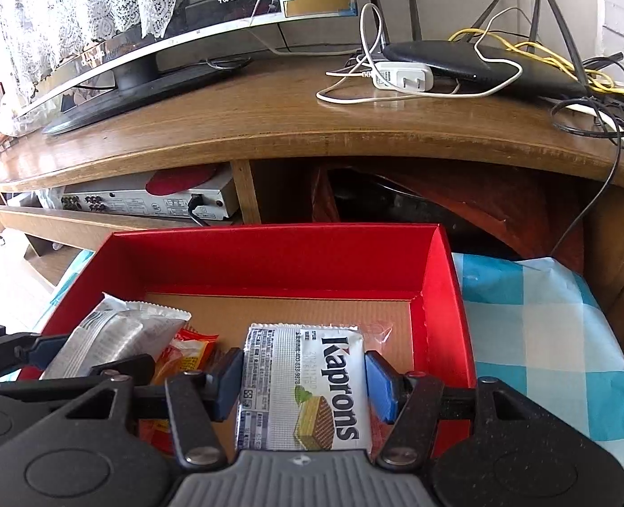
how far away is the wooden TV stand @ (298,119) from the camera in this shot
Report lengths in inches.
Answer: Around 9.2 in.
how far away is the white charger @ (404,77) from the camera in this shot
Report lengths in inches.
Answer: Around 10.5 in.
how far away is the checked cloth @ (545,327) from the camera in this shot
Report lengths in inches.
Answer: Around 8.3 in.
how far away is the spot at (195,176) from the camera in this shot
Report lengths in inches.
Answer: Around 12.8 in.
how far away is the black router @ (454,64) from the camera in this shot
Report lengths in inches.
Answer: Around 10.7 in.
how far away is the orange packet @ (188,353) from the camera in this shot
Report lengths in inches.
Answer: Around 8.6 in.
